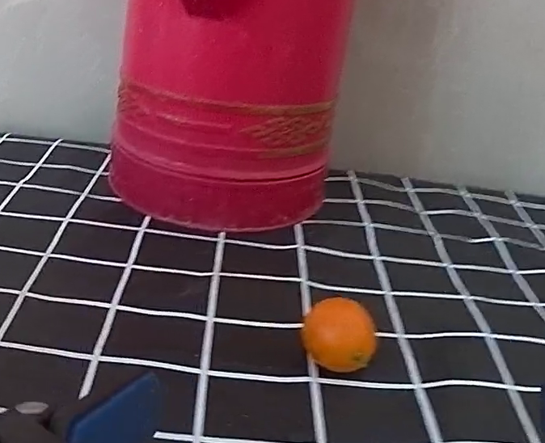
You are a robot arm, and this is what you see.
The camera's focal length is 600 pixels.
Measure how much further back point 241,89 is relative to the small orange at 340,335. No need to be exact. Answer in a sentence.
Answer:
The offset in depth of point 241,89 relative to the small orange at 340,335 is 0.09 m.
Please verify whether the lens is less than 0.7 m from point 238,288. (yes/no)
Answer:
yes
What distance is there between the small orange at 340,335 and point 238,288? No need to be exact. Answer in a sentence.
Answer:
The actual distance between the small orange at 340,335 and point 238,288 is close to 0.08 m.
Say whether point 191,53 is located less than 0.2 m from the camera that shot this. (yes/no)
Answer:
no
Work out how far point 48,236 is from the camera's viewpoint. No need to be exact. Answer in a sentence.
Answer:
Measured from the camera, point 48,236 is 0.32 m away.
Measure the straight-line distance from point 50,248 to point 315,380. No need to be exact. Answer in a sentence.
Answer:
A string stretched from point 50,248 to point 315,380 would measure 0.16 m.
